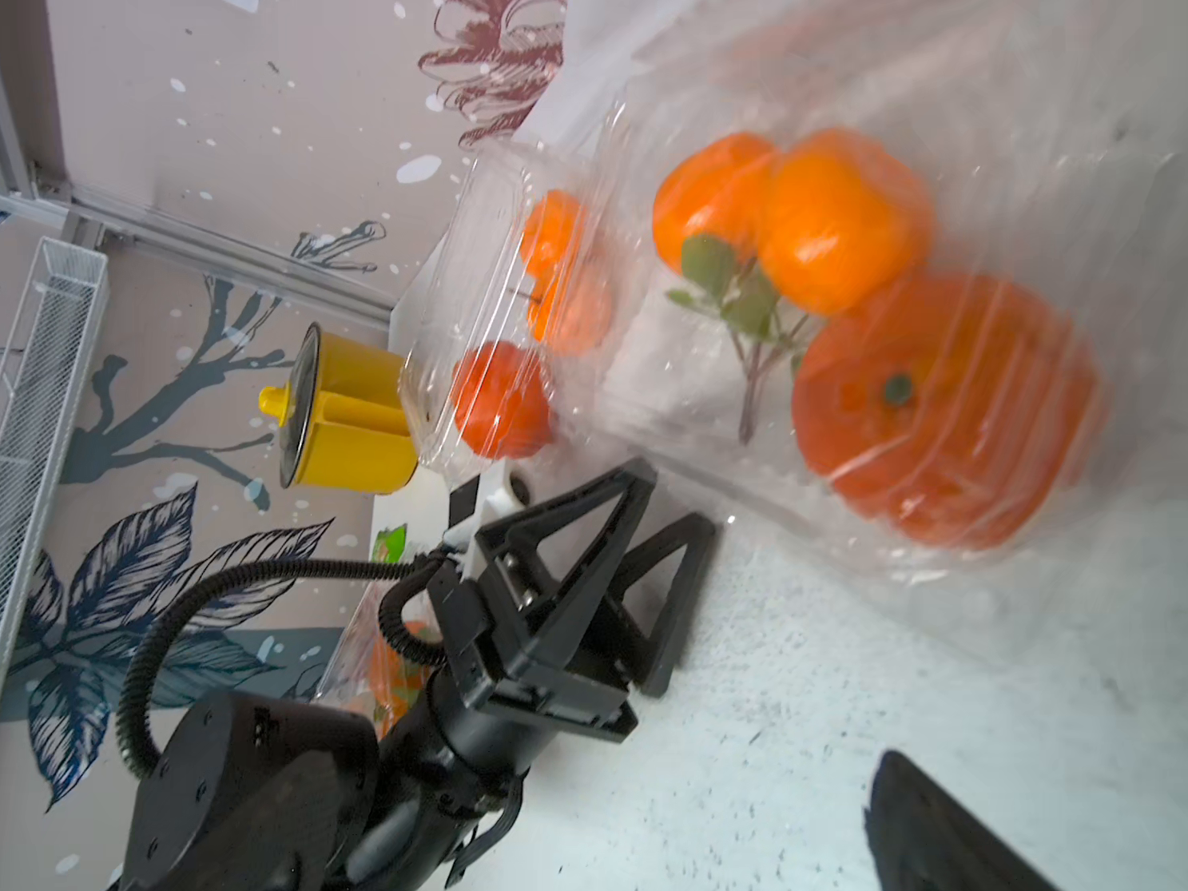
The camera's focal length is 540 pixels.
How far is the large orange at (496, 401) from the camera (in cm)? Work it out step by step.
True size ≈ 5.8 cm
Opposite edges: (454, 407), (545, 395)
Size in pixels = √((545 − 454)² + (407 − 395)²) = 92 px
Distance from the camera = focal length × true size / size in pixels = 540 × 5.8 / 92 = 34.0 cm
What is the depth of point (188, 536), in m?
0.666
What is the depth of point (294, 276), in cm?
78.3
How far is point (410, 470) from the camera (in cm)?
61.4
